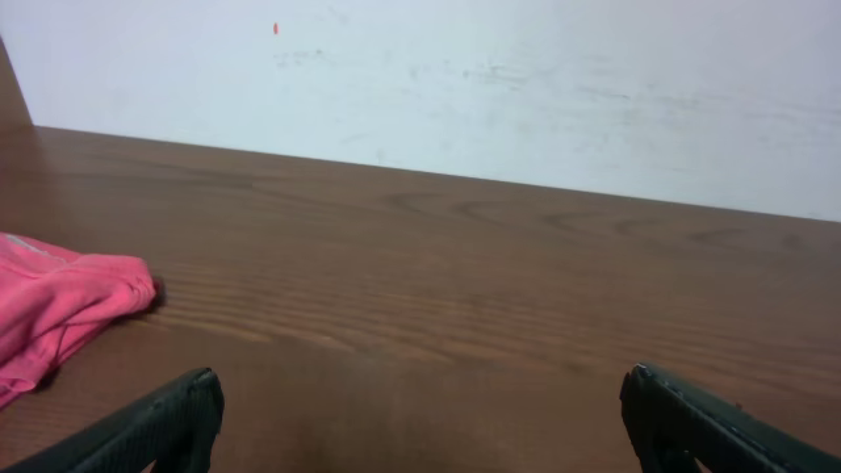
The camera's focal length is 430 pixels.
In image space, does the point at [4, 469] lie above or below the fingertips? Below
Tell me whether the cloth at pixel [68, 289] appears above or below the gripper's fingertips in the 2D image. Above
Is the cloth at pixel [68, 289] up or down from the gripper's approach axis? Down
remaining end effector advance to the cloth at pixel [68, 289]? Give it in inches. 7 inches
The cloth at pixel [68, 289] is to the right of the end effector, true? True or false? False
